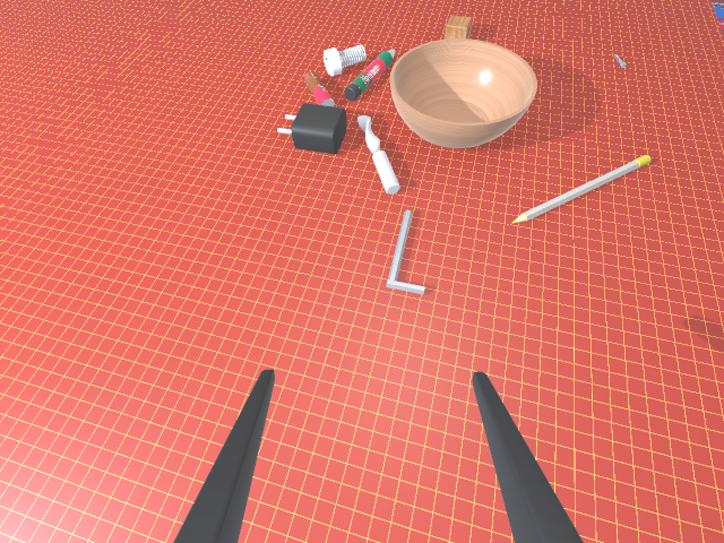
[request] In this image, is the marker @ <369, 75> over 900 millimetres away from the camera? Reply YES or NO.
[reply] NO
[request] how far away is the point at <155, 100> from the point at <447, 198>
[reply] about 321 millimetres
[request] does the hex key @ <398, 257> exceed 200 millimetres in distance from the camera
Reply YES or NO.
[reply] YES
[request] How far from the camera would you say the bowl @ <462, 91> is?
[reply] about 365 millimetres
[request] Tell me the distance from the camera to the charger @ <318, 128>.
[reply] about 323 millimetres
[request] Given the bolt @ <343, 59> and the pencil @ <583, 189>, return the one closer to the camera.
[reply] the pencil
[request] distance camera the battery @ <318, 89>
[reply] about 370 millimetres
